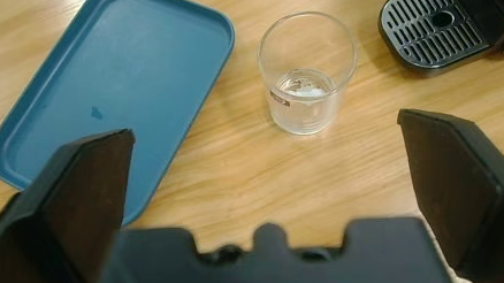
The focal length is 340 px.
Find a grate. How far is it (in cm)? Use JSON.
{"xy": [424, 23], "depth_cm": 31.0}
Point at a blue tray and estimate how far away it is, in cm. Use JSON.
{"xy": [137, 62], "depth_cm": 34.9}
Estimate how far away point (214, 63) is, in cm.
34.1
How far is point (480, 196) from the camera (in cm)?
7.8
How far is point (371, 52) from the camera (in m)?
0.333
